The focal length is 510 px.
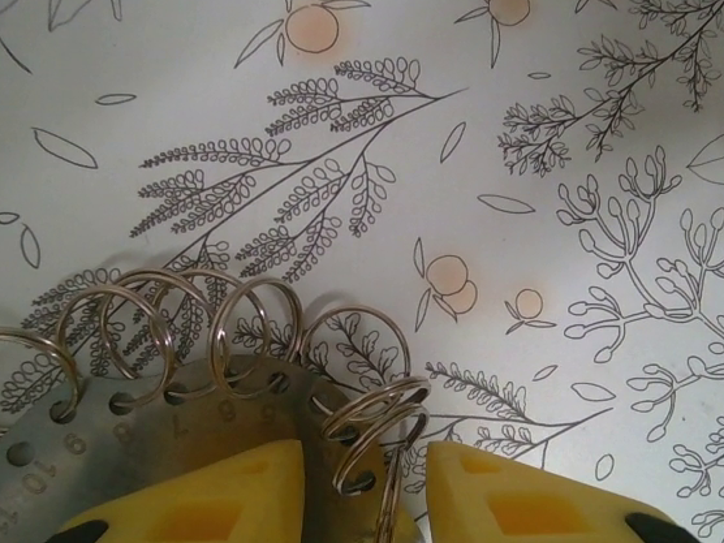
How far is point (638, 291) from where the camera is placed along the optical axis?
121mm

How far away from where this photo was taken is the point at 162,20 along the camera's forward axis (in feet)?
0.336

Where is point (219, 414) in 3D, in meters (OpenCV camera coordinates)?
(-0.027, 0.027, 0.095)

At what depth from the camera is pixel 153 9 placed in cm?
10.2

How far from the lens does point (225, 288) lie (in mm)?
101

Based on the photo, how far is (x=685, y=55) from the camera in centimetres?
13.0

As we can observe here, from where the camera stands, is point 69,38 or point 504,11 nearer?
point 69,38

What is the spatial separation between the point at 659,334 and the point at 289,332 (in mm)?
88

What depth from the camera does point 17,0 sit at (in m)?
0.097

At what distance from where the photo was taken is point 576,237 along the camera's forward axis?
0.119 metres

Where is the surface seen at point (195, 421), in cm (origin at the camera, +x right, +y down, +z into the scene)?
(-3.1, 2.8, 9.4)

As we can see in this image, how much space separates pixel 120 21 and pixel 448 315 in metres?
0.090

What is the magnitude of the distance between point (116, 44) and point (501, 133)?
84 mm

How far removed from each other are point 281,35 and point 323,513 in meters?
0.098

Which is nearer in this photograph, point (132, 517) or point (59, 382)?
point (132, 517)

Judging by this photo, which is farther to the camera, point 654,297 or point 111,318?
point 654,297

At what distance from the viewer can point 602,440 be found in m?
0.116

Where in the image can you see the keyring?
[132,421]
